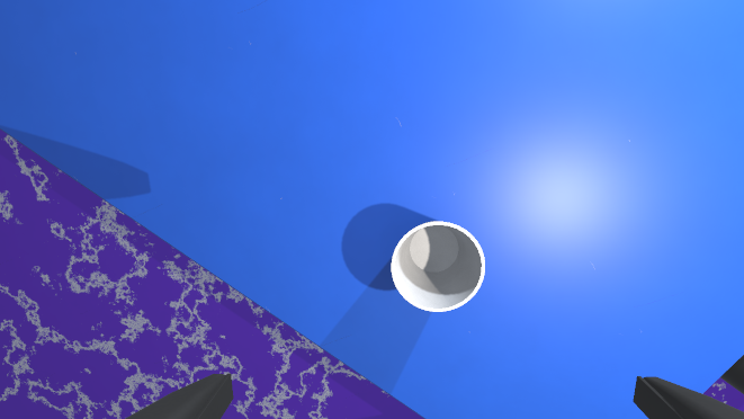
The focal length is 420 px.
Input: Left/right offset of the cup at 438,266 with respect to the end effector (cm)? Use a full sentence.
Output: The lateral shift required before the jaws line up with the cup at 438,266 is 3.4 cm to the right.
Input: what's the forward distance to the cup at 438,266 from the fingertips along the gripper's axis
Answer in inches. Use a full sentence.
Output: The forward offset of the cup at 438,266 from the gripper's fingertips along the gripper's axis is 11.8 in.
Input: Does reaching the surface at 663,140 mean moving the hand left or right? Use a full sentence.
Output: Horizontally, the surface at 663,140 is offset from the gripper to the right.
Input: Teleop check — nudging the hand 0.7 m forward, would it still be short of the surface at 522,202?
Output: nope
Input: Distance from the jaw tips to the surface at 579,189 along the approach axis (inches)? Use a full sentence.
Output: Ignoring sideways offset, the surface at 579,189 is ahead of the fingertips along the tool axis by 11.8 in.
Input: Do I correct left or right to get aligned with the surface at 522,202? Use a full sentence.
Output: With the gripper as reference, the surface at 522,202 sits to the right.
